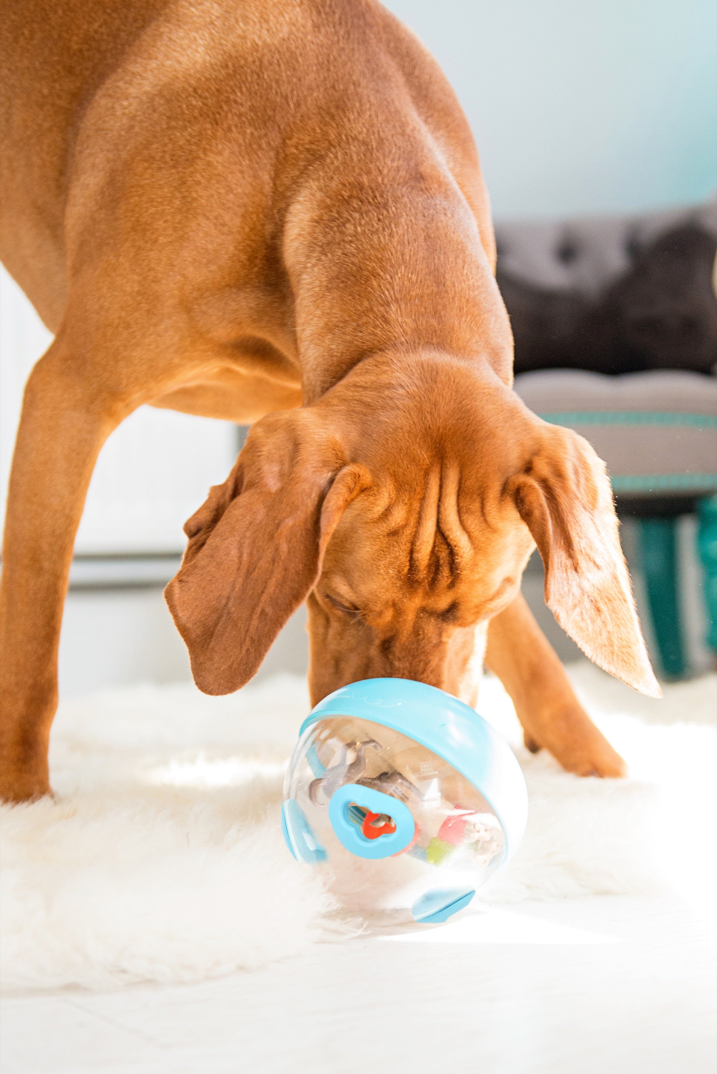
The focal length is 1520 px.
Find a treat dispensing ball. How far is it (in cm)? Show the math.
Position in the image: (402, 799)
Opposite edges: (314, 709), (484, 881)
Size in pixels = sqrt((484 - 314)^2 + (881 - 709)^2) = 242 px
Actual size: about 14.0 cm
Distance = focal length * actual size / size in pixels = 1520 * 14.0 / 242 = 87.9 cm
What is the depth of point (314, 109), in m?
1.103
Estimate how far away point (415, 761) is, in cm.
87.1
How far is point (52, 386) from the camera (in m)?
1.100
